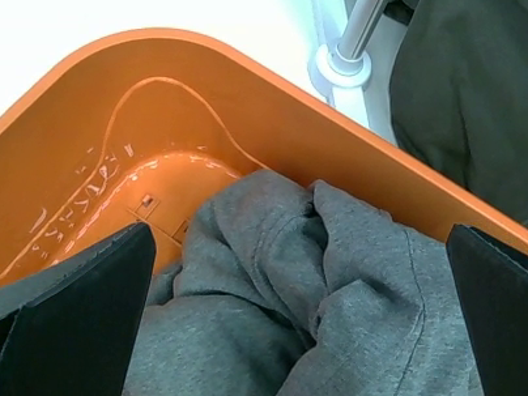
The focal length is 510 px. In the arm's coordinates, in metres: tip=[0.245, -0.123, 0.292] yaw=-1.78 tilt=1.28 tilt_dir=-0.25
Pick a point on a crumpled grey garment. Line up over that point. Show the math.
Crumpled grey garment: at (322, 314)
Going straight down, the gripper lands at: (265, 322)
Gap right in the picture ≈ 0.022 m
Gap up in the picture ≈ -0.006 m
Picture right, in the arm's axes = (cos(yaw), sin(yaw)) = (cos(-1.78), sin(-1.78)) = (-0.208, -0.978)
Picture up, in the arm's axes = (-sin(yaw), cos(yaw)) = (0.978, -0.208)
Move = gap right · picture right + gap up · picture up = 0.022 · (-0.208, -0.978) + (-0.006) · (0.978, -0.208) = (-0.010, -0.020) m
New position = tip + move = (0.245, -0.123) + (-0.010, -0.020) = (0.235, -0.143) m
Distance to move = √((-0.010)² + (-0.020)²) = 0.022 m
Lined up to begin with (within 0.02 m)? 0.022 ≥ 0.02, so no
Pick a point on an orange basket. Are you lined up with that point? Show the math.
Orange basket: at (217, 79)
Going straight down, the gripper lands at: (265, 322)
Gap right in the picture ≈ -0.040 m
Gap up in the picture ≈ 0.143 m
Picture right, in the arm's axes = (cos(yaw), sin(yaw)) = (cos(-1.78), sin(-1.78)) = (-0.208, -0.978)
Picture up, in the arm's axes = (-sin(yaw), cos(yaw)) = (0.978, -0.208)
Move = gap right · picture right + gap up · picture up = -0.040 · (-0.208, -0.978) + 0.143 · (0.978, -0.208) = (0.148, 0.009) m
New position = tip + move = (0.245, -0.123) + (0.148, 0.009) = (0.393, -0.114) m
Distance to move = √(0.148² + 0.009²) = 0.148 m
Lined up (within 0.02 m)? 0.148 ≥ 0.02, so no
